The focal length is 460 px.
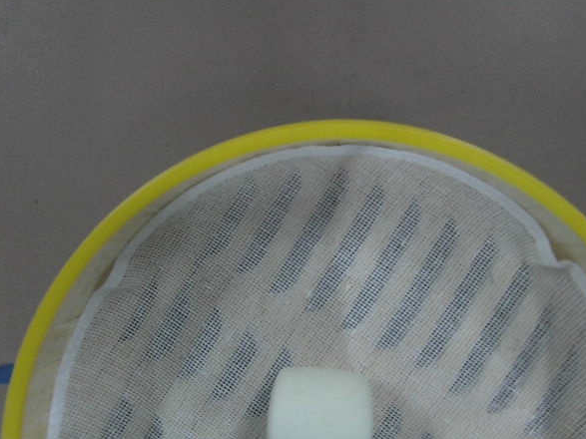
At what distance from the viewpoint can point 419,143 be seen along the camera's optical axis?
5.79 inches

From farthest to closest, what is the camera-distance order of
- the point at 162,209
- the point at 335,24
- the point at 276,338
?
the point at 335,24
the point at 276,338
the point at 162,209

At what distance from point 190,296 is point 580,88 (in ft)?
0.609

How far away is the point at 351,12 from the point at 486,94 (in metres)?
0.069

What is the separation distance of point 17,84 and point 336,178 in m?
0.160

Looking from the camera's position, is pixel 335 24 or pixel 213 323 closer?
pixel 213 323

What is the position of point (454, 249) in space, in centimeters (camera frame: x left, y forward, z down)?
(-6.2, 17.6, 1.2)

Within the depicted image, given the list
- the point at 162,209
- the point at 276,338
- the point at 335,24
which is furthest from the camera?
the point at 335,24

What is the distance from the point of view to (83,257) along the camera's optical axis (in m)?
0.151

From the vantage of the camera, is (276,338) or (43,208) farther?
(43,208)

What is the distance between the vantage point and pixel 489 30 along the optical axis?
20.2cm

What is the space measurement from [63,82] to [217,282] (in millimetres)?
123

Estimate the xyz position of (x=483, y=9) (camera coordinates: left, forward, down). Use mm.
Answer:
(-83, 202, -91)

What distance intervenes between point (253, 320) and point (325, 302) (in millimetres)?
30

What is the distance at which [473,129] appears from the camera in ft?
0.659

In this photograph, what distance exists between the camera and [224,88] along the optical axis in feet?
0.692

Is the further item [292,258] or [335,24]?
[335,24]

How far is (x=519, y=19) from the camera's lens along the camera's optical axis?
201 mm

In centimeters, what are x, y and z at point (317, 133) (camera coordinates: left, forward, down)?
(-0.8, 14.9, -2.8)

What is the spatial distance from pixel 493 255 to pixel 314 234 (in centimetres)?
6.8

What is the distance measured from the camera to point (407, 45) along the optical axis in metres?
0.204

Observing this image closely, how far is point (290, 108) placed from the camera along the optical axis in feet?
0.683

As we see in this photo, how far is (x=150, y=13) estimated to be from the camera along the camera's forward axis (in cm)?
21.5
